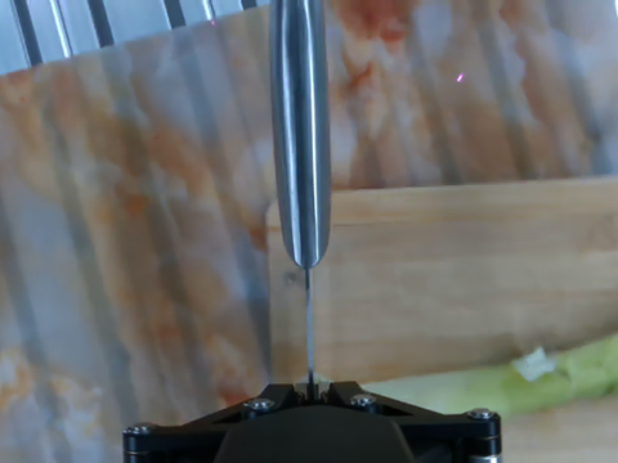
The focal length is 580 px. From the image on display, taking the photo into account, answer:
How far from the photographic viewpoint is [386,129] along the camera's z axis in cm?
31.9

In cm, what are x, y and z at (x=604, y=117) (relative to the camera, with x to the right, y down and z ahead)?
(16.2, -6.3, 31.9)

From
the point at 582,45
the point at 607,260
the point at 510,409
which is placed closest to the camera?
the point at 510,409

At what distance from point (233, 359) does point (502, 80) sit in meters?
0.211

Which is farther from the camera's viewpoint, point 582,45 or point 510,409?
point 582,45

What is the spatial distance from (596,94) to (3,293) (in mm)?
339

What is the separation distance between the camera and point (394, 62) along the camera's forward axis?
1.052ft

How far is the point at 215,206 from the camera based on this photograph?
0.316m

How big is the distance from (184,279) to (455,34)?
0.200m

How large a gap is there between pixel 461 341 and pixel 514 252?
53mm

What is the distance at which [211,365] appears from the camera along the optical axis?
311mm

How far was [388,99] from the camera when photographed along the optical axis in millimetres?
320

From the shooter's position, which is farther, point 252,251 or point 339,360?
point 252,251

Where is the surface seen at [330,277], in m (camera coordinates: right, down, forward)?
(0.011, 0.023, 0.296)

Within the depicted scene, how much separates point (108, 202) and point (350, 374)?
0.518ft

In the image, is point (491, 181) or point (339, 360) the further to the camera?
point (491, 181)

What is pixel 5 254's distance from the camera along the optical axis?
0.314 metres

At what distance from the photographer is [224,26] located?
321mm

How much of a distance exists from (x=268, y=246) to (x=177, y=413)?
10.1 cm

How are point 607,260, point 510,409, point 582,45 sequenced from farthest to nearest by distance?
point 582,45 → point 607,260 → point 510,409

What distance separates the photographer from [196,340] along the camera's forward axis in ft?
1.024

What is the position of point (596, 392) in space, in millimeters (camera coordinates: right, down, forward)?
(145, 82, 292)

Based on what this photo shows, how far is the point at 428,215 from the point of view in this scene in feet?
0.982
